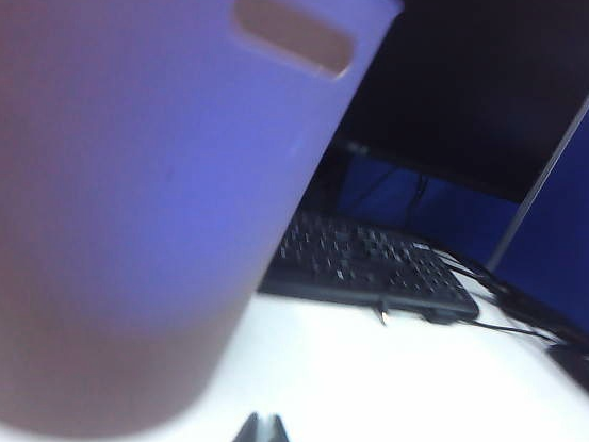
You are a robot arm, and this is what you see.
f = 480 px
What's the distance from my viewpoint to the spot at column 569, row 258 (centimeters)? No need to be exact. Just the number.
86

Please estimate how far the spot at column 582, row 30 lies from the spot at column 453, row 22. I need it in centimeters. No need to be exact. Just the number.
19

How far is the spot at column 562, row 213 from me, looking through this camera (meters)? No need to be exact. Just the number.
0.88

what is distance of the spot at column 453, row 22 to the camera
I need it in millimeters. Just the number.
534

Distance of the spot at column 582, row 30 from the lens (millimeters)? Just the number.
595

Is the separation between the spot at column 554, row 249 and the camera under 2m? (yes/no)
Yes.

